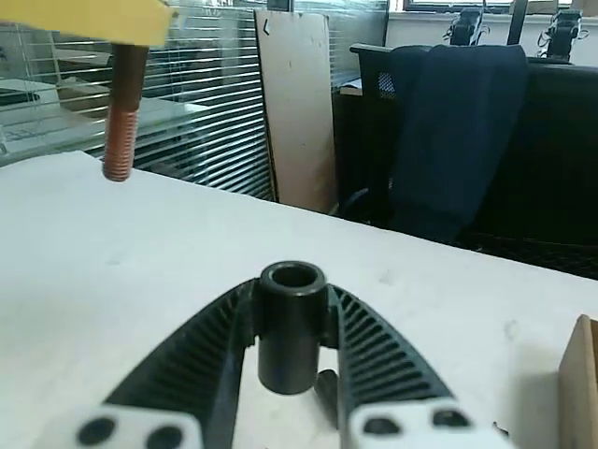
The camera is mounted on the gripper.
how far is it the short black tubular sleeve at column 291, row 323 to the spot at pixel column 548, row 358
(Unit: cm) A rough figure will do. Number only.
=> 26
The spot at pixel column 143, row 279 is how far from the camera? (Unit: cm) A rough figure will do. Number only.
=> 37
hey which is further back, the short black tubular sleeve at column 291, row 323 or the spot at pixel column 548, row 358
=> spot at pixel column 548, row 358
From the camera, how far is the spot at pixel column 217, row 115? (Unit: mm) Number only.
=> 1248
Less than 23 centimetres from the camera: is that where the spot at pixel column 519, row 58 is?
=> No.
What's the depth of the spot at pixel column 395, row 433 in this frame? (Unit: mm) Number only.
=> 73
